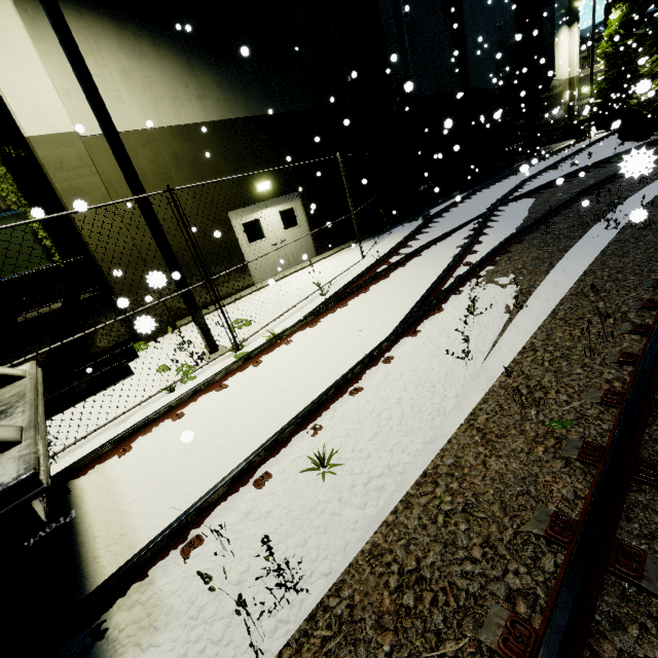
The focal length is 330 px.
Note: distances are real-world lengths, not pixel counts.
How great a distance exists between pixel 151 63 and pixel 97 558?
1096 cm

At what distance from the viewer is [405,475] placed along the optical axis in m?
2.91

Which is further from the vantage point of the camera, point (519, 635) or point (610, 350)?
point (610, 350)

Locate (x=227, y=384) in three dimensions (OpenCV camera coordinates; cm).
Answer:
(-155, 84, 503)

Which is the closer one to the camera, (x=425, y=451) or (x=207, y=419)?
(x=425, y=451)

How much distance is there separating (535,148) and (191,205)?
89.0 feet

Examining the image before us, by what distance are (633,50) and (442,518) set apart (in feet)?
134

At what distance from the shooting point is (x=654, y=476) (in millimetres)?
2148

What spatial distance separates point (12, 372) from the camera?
3186mm

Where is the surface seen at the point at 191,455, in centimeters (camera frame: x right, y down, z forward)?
(-155, 144, 372)

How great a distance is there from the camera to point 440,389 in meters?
3.70

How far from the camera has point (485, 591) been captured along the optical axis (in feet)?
6.24

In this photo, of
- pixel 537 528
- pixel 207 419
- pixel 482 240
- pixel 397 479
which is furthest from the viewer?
pixel 482 240

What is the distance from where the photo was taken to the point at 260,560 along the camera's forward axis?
2436 mm

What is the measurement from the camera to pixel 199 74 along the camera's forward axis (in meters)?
9.41

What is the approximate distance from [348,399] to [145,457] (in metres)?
2.51

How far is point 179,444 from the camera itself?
3969 mm

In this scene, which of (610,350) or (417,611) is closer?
(417,611)

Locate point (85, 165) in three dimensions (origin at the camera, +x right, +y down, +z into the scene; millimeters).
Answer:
(-5612, -3785, 7594)

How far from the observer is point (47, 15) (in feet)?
15.2

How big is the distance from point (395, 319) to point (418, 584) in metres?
3.88

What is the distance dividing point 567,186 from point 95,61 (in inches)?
575

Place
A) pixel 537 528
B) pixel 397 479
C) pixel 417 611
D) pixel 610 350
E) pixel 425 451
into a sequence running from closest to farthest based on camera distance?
pixel 417 611
pixel 537 528
pixel 397 479
pixel 425 451
pixel 610 350
